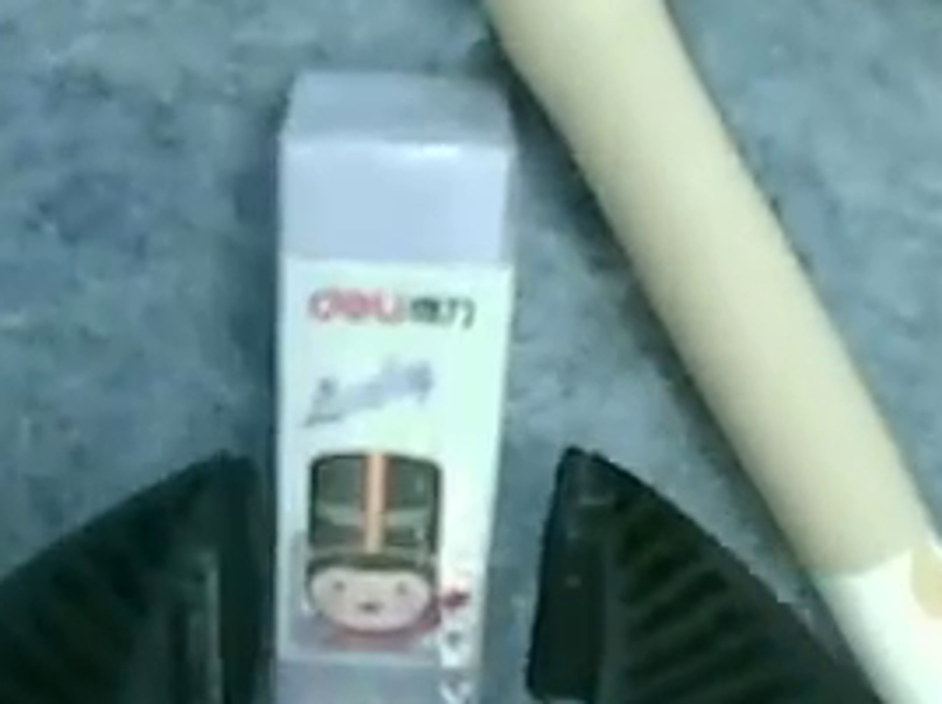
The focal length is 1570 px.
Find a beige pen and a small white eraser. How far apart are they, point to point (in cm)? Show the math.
Beige pen: pixel (681, 215), depth: about 11.2 cm
Small white eraser: pixel (397, 387), depth: about 10.9 cm
Difference across the image: about 2.3 cm
Depth difference = 11.2 - 10.9 = 0.3 cm
Distance = sqrt(difference across the image^2 + depth difference^2) = sqrt(2.3^2 + 0.3^2) = 2.3 cm
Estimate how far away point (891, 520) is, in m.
0.122
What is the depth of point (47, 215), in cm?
12.3
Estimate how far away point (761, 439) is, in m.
0.120
